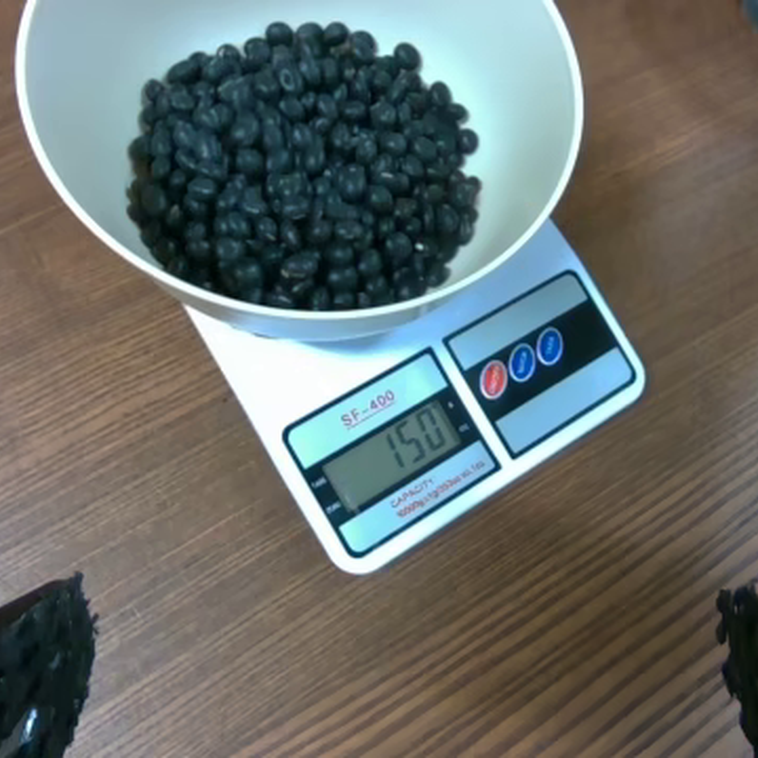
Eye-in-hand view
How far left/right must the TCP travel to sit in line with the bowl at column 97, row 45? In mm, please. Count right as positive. -107
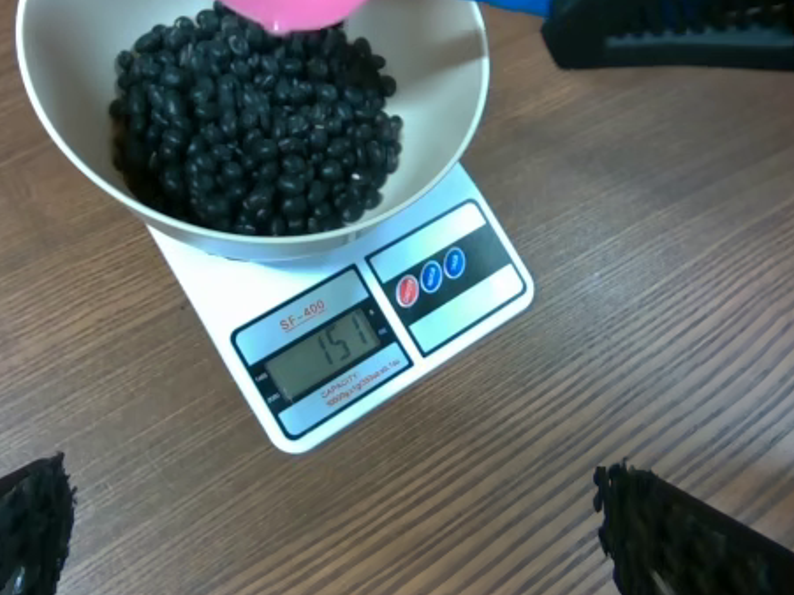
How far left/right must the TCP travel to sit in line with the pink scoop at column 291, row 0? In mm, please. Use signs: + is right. -19
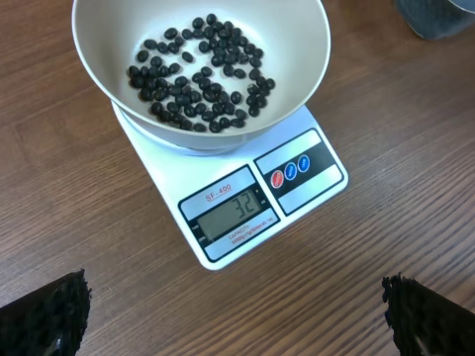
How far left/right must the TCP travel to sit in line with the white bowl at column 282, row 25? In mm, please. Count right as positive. +30
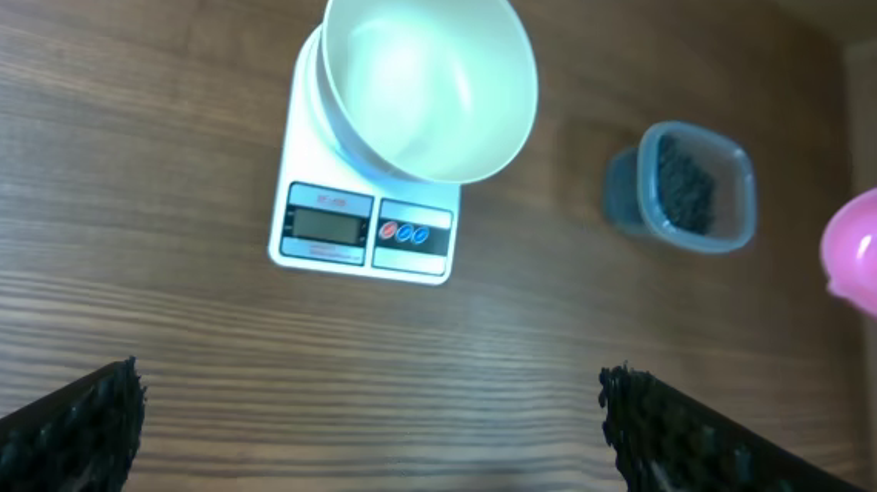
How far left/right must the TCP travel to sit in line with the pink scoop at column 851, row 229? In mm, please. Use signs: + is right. +245
